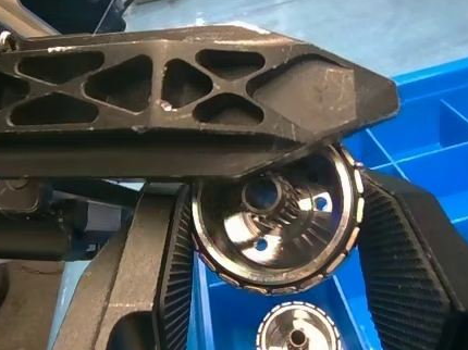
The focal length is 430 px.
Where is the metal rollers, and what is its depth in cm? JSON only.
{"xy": [276, 220], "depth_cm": 8.4}
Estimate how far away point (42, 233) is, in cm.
10.1
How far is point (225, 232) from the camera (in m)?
0.08
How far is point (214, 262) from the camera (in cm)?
8.1
